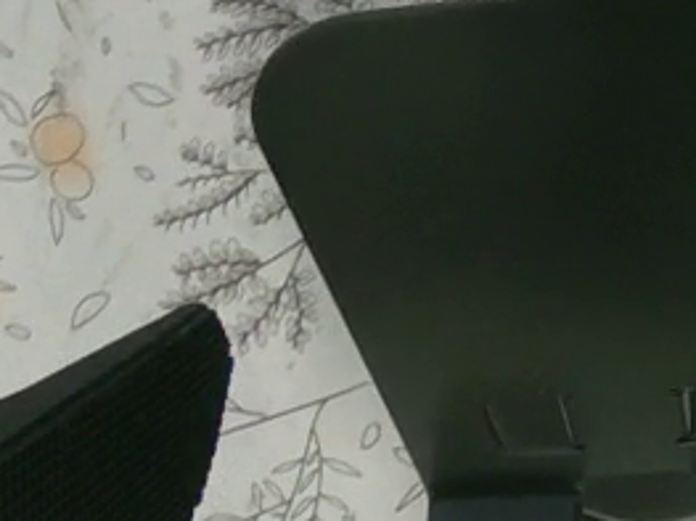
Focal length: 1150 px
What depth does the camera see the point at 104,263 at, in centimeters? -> 27.1 cm
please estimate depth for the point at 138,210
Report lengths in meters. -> 0.267 m
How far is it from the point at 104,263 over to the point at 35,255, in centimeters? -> 1.6 cm
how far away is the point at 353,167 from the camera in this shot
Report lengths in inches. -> 5.1 in
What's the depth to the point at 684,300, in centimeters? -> 14.2 cm
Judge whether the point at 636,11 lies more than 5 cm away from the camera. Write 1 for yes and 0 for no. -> 1
